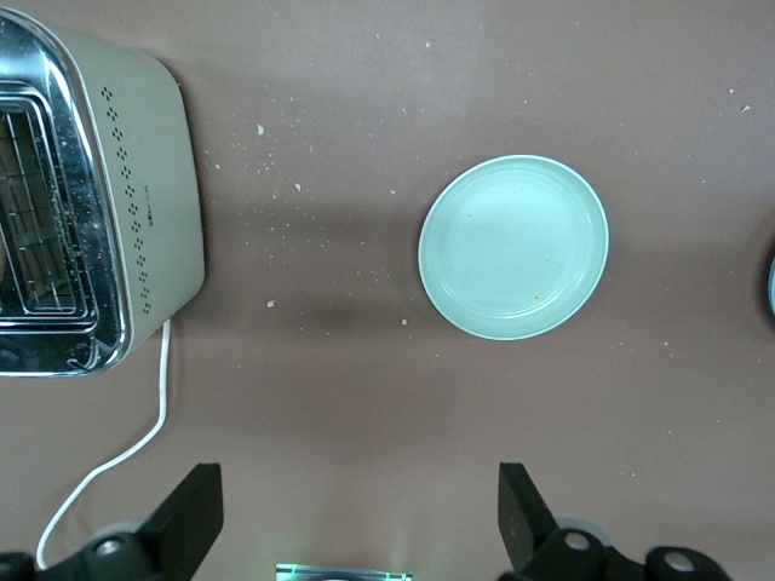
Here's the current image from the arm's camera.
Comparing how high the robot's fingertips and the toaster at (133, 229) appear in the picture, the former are lower.
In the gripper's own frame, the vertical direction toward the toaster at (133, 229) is up.
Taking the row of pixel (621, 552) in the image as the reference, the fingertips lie above it.
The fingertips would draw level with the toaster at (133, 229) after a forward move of 19.0 cm.
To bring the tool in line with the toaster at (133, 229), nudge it left.
